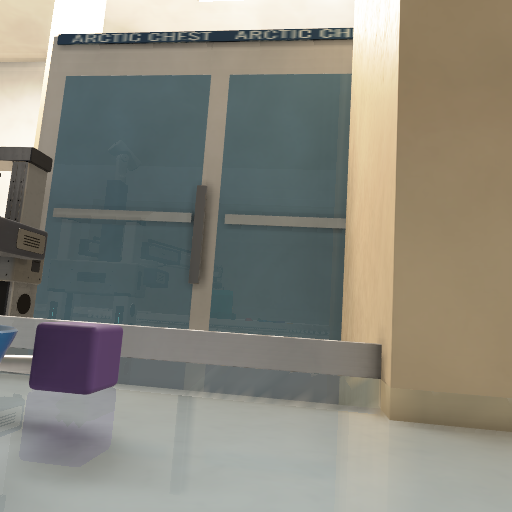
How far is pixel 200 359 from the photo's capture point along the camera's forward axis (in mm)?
672

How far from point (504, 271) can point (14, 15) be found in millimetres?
4150

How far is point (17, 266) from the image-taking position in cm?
129.8

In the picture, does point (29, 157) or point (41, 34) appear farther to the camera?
point (41, 34)

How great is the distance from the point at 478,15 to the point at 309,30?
53.39 inches

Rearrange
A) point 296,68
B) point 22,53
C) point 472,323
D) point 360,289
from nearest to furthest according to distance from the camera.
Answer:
point 472,323, point 360,289, point 296,68, point 22,53

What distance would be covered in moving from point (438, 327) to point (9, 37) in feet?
14.586

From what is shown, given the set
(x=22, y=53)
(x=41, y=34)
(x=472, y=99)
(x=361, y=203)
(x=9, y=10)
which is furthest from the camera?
(x=22, y=53)

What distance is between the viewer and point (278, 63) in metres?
1.833

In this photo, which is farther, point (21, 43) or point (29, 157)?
point (21, 43)

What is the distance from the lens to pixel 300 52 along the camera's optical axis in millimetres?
1827

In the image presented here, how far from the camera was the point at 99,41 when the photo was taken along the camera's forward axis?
1.945 meters

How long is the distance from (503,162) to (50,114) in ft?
6.281

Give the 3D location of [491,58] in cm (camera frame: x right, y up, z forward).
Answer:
(32.6, 27.3, 60.1)

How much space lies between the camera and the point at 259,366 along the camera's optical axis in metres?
0.659

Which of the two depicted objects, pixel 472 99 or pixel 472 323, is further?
pixel 472 99

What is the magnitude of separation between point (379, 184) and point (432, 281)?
0.242 meters

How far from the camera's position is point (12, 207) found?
135.7cm

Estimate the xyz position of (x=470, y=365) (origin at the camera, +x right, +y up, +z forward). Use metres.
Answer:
(0.270, -0.138, 0.547)

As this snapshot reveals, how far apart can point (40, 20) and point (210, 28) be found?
138.0cm

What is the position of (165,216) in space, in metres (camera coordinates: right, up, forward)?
(-0.373, 0.163, 1.789)

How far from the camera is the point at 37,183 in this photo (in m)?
1.417

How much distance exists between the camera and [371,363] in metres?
0.639
